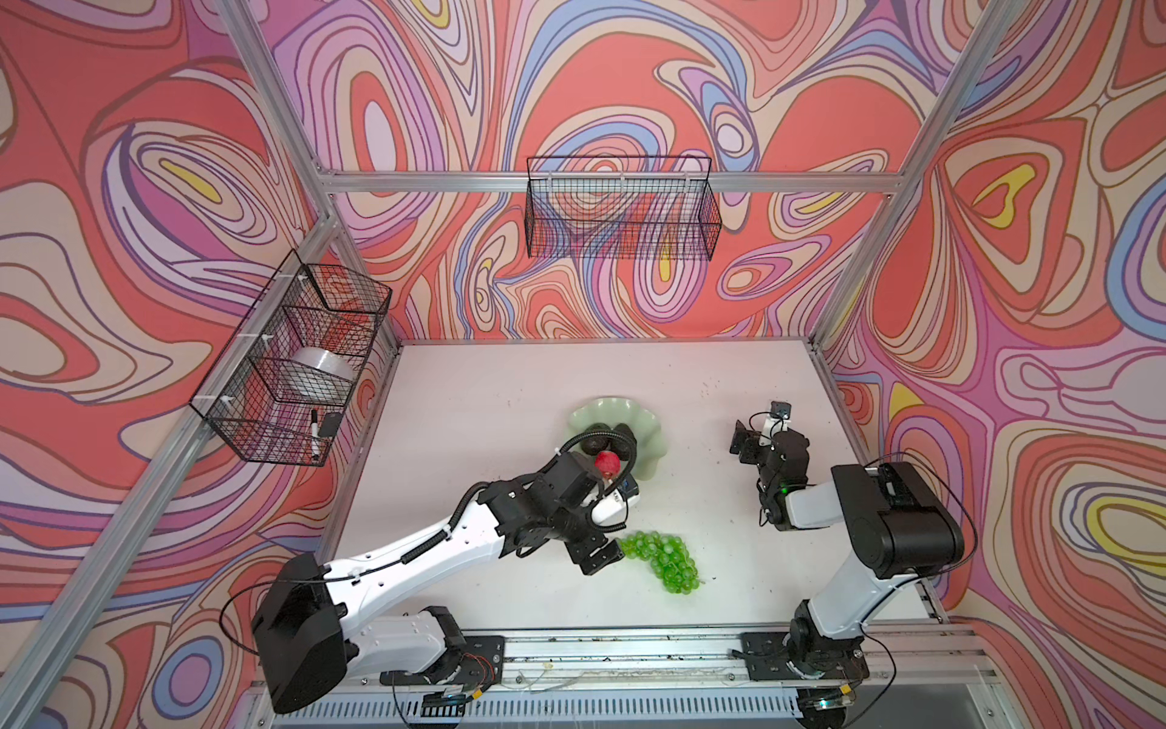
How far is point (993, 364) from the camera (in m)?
0.733
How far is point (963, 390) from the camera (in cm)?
79.2
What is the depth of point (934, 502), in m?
0.517
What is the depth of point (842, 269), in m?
1.118
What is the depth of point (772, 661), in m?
0.745
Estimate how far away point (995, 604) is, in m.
0.737
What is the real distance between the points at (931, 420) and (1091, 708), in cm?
45.2
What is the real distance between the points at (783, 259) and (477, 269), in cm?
75.6
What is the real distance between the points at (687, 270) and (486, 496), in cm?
80.6
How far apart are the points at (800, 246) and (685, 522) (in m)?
0.706
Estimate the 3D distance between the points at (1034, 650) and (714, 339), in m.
0.867
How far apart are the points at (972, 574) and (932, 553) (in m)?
0.449
